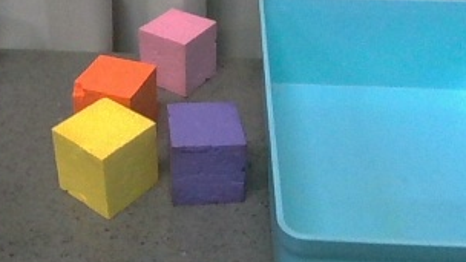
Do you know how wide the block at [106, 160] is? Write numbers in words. nine centimetres
